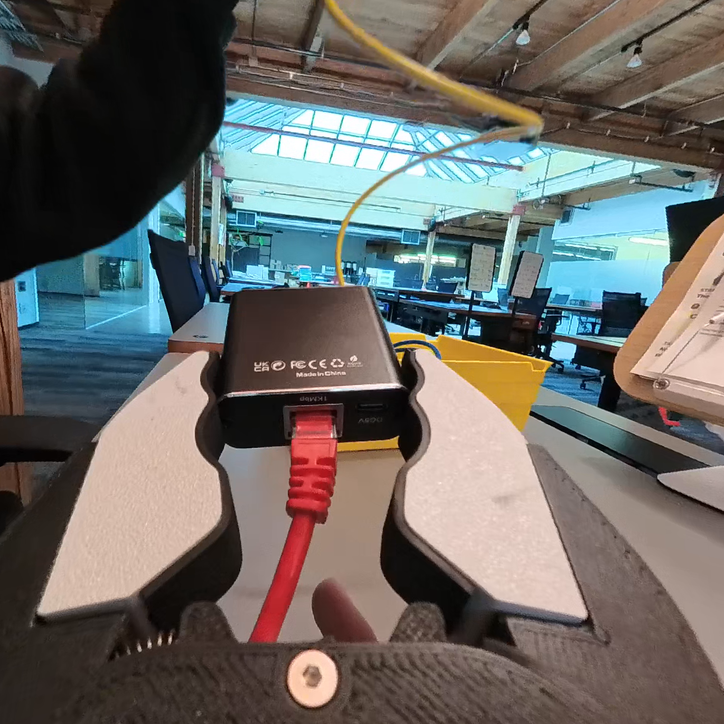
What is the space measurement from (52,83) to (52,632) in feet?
1.522

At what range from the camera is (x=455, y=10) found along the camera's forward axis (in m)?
4.251

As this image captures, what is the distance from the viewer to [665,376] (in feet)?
1.460

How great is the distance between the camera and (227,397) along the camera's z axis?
0.355 ft

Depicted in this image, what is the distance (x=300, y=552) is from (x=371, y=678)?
5.4 cm

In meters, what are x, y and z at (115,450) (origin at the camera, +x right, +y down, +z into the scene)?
(-0.052, 0.019, 0.081)

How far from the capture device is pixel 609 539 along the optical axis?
7.5 cm

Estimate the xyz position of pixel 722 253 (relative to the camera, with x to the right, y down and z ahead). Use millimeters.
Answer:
(356, -106, 488)

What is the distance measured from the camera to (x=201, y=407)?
0.096 meters

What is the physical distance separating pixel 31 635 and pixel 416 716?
51 mm

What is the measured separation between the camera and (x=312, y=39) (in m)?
4.361

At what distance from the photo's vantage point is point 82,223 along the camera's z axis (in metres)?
0.395

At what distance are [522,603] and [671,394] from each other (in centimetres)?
44.9

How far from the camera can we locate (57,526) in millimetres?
65

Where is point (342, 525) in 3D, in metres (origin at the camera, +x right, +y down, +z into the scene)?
(-0.018, 0.121, 0.304)

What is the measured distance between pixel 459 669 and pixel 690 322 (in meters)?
0.525

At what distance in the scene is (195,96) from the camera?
357 millimetres

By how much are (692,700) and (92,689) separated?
0.235 ft
